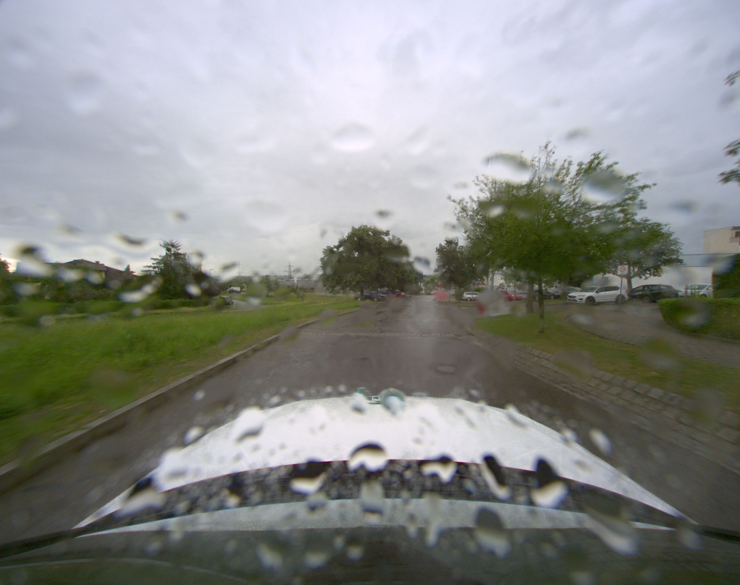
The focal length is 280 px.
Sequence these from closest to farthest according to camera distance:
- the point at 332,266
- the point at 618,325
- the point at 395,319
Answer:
1. the point at 618,325
2. the point at 395,319
3. the point at 332,266

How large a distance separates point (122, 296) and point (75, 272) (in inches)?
286

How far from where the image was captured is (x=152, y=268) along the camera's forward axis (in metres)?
56.1

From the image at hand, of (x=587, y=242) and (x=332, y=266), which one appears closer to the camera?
(x=587, y=242)

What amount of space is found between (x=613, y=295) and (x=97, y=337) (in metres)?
32.0

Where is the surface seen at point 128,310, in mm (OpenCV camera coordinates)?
(-42809, 3349, 48044)

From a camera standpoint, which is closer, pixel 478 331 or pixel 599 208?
pixel 599 208

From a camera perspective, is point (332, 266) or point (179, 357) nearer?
point (179, 357)

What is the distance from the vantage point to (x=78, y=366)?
4788 mm

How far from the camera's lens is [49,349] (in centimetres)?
571

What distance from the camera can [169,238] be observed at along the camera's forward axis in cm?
5583

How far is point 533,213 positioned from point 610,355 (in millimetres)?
3739

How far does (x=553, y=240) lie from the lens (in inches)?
266

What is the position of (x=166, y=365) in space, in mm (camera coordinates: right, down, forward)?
(-4057, 1421, 5370)

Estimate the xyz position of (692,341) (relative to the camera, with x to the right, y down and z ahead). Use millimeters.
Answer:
(8585, 1360, 7502)

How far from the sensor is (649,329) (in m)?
9.97

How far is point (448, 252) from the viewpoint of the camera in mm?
29518

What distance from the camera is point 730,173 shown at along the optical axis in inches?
125

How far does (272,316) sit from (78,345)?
20.1ft

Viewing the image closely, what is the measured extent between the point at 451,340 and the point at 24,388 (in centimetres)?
900

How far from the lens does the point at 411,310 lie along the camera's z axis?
20.6 metres

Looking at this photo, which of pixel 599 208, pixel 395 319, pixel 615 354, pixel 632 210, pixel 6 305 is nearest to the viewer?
pixel 615 354

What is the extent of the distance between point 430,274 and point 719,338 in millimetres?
31111
